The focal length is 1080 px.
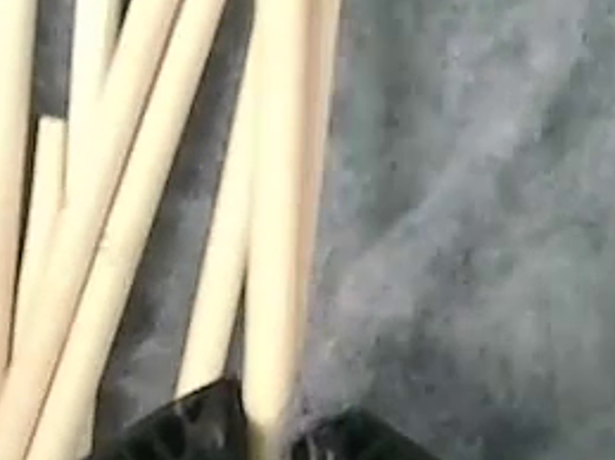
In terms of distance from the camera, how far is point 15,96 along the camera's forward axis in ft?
0.483

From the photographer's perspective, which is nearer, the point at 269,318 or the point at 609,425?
the point at 269,318

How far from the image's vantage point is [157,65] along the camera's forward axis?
0.487ft

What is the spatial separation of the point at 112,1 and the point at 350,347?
59mm

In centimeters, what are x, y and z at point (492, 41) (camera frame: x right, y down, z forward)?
(2.7, -2.7, 15.6)

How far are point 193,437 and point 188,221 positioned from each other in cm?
4.2

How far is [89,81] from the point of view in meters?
0.147

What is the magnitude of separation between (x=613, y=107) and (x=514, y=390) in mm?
45

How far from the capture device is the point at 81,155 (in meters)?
0.147

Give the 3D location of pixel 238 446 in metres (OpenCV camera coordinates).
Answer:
(-0.008, 0.025, 0.124)

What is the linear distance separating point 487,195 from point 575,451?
4.3 centimetres

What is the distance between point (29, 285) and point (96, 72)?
0.031m

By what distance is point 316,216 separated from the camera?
0.152m

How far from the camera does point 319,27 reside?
0.456 feet

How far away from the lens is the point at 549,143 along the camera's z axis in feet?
0.522

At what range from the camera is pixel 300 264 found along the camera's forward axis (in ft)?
0.440

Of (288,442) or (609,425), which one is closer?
(288,442)

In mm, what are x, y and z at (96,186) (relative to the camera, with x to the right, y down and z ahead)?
(-29, -6, 147)

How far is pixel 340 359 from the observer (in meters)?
0.157
